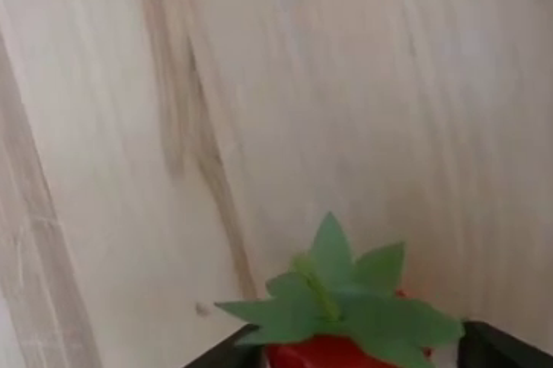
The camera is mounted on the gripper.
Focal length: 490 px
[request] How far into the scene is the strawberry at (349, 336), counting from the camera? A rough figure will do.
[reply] ~9 centimeters
